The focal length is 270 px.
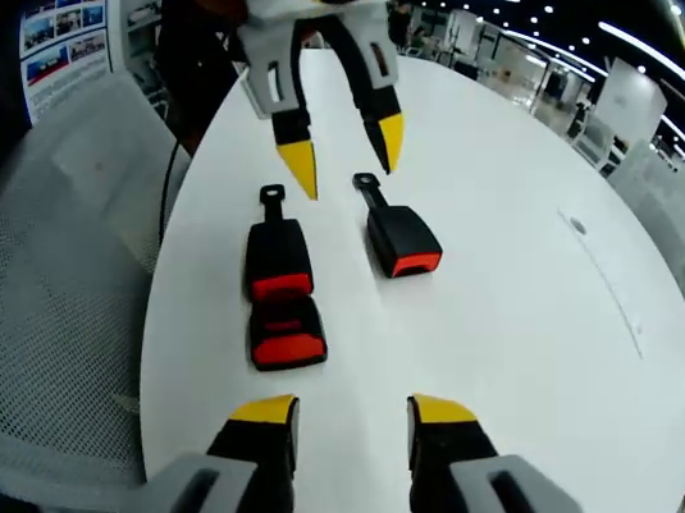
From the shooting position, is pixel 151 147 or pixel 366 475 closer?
pixel 366 475

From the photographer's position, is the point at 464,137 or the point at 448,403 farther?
the point at 464,137

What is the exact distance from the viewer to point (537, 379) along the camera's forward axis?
177mm

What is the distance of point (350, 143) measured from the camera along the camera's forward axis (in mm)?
388

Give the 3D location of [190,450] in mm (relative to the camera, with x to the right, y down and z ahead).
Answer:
(-106, 131, 128)

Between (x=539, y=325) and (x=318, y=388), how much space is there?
0.22 meters

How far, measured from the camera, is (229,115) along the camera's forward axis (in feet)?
1.51

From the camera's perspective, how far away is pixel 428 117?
0.52 m

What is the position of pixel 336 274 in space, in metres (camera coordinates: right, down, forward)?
(-0.005, 0.015, 0.232)

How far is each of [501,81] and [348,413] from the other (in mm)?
5715

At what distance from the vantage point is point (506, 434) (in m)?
0.15

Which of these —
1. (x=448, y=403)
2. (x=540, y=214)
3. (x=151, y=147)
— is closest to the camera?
(x=448, y=403)

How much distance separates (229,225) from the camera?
26.1cm

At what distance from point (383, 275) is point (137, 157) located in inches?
12.57

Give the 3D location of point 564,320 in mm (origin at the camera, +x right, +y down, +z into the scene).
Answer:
(245, 64, 218)

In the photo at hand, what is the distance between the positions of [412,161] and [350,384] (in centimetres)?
31.6

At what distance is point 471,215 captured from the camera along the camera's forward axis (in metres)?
0.30

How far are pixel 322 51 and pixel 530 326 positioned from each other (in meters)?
1.49

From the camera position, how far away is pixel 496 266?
256 millimetres

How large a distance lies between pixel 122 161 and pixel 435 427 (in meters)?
0.36

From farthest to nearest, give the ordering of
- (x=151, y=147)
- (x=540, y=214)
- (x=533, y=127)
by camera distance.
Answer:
(x=533, y=127)
(x=540, y=214)
(x=151, y=147)

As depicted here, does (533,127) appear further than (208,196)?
Yes

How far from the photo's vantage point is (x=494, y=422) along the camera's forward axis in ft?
0.51
